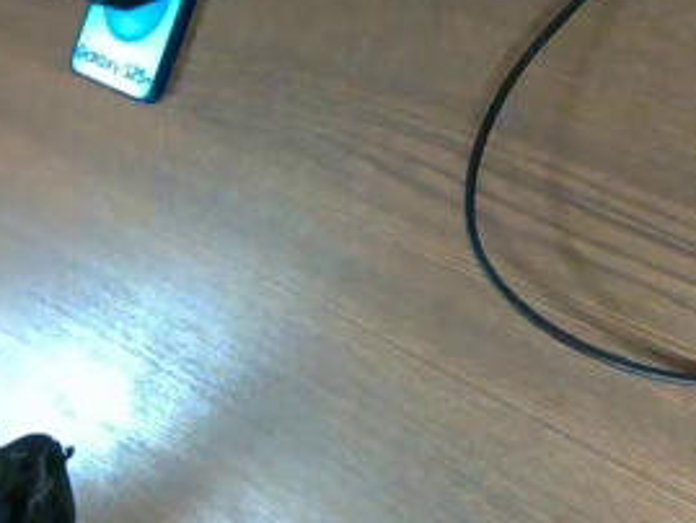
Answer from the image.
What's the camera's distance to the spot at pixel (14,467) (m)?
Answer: I'd say 0.093 metres.
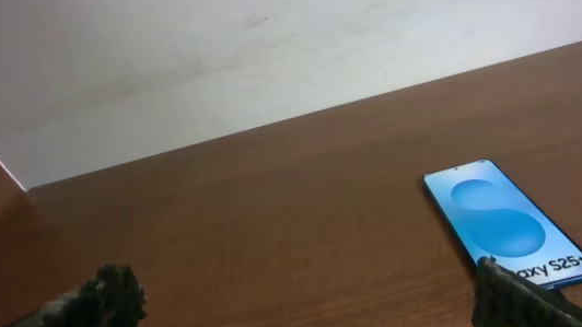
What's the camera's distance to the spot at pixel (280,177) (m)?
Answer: I'd say 0.473 metres.
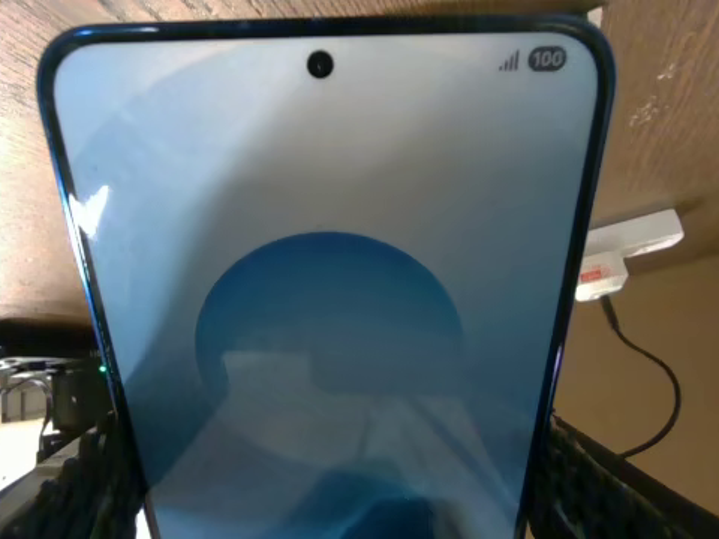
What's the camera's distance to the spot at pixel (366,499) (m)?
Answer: I'd say 0.091 metres.
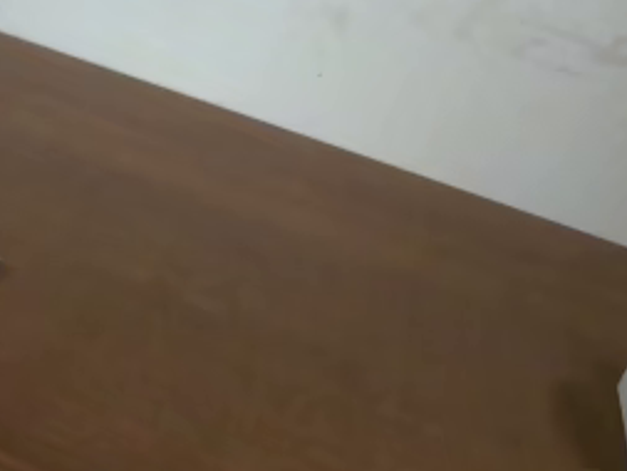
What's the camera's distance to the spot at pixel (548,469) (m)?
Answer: I'd say 0.388 metres.
